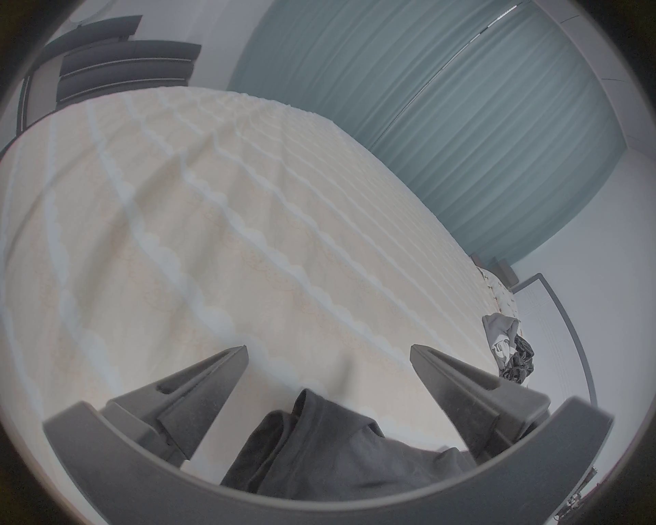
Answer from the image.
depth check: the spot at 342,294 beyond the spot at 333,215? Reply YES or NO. NO
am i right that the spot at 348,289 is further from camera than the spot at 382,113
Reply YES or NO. NO
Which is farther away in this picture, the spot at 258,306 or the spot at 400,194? the spot at 400,194
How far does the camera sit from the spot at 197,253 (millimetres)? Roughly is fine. approx. 117 millimetres
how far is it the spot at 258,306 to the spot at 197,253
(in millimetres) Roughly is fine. approx. 63 millimetres
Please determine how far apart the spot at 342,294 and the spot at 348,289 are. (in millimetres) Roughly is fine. approx. 14 millimetres
